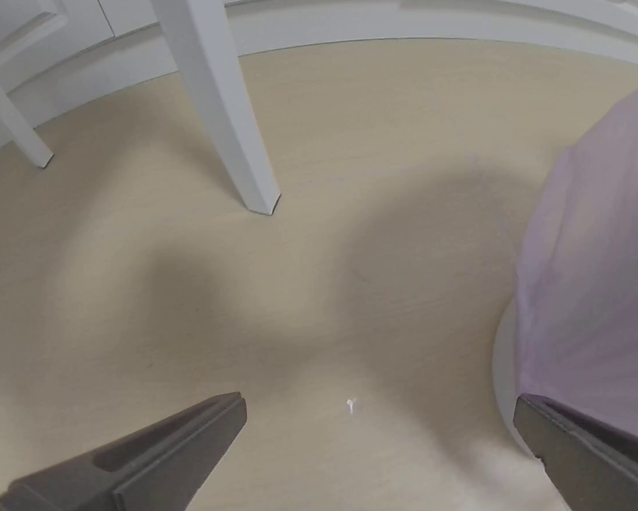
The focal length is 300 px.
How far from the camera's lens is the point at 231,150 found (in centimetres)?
20.5

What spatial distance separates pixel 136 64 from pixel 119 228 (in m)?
0.262

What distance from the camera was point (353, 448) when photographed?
196mm

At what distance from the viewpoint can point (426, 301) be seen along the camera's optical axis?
23.6cm

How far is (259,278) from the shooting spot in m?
0.257

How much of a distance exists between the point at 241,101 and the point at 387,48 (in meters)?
0.334

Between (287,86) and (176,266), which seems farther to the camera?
(287,86)

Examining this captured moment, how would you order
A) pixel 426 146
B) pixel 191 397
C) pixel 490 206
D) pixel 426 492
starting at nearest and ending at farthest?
pixel 426 492
pixel 191 397
pixel 490 206
pixel 426 146

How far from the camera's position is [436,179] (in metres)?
0.283

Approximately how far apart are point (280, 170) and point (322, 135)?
6.2 centimetres

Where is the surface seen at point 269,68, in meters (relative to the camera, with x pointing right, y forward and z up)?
(-0.077, 0.378, 0.257)

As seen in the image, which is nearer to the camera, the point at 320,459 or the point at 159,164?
the point at 320,459

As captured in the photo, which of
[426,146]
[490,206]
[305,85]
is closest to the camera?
[490,206]

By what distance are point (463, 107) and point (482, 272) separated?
0.227 m

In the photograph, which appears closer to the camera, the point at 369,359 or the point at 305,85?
the point at 369,359

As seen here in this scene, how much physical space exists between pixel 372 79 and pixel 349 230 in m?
0.228

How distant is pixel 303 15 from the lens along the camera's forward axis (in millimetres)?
349

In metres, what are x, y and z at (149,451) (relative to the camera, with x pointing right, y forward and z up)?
(-0.041, 0.059, -0.044)

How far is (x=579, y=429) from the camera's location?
0.162 ft

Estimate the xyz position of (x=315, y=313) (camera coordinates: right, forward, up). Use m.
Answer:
(-0.004, 0.241, -0.047)

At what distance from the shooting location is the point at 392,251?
0.840 ft

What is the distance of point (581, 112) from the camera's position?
31.6 cm

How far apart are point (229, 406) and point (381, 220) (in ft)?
0.697
